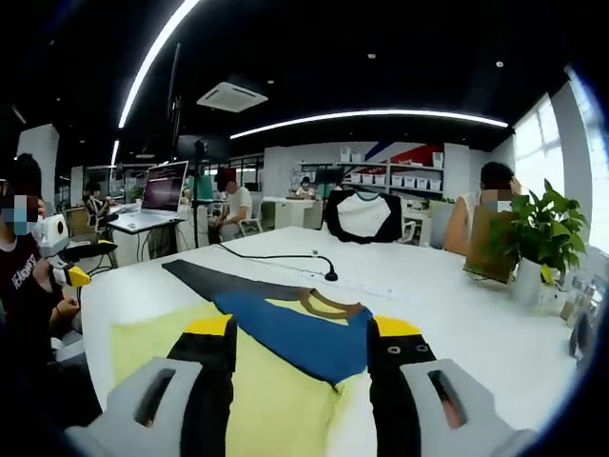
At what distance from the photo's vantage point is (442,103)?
2363 millimetres

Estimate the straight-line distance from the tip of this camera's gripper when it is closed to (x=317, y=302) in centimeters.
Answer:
30.5

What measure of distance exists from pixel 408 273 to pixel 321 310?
1.217ft

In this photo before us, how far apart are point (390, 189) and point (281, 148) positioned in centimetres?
377.2

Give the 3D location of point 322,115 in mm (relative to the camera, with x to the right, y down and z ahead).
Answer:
(401, -2282, 3630)

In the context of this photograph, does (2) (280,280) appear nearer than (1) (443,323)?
No

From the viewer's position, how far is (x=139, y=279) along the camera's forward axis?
414 millimetres

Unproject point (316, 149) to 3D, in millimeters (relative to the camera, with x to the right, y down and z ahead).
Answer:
(420, -2366, 5713)

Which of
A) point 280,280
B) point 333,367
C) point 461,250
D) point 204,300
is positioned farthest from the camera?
point 461,250

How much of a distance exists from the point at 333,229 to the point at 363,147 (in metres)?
4.80

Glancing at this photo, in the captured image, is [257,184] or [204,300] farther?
[257,184]

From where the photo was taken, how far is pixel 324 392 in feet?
0.61

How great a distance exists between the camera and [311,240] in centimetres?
98.1

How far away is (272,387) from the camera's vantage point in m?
0.20

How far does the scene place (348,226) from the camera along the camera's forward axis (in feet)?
3.73

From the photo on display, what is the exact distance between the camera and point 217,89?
2284mm

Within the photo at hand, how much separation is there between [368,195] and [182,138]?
200.5cm

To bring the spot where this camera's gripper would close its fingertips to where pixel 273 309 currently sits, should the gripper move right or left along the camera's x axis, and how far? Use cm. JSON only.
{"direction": "left", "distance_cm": 6.9}

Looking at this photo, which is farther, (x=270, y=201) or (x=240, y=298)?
(x=270, y=201)

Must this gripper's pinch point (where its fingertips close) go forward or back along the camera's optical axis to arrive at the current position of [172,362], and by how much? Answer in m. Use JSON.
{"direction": "back", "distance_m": 0.077}

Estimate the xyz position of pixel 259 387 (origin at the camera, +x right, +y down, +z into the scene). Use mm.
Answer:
(-55, 204, 191)

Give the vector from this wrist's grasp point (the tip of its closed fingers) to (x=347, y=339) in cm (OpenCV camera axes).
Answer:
(6.4, 13.0, 16.3)

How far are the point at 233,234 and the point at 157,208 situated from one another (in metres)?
1.53

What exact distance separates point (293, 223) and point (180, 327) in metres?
3.43

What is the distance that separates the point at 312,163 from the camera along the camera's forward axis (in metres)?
5.80

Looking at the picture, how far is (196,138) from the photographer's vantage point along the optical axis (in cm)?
182.1

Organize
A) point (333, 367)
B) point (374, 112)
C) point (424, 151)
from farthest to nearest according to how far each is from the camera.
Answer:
1. point (424, 151)
2. point (374, 112)
3. point (333, 367)
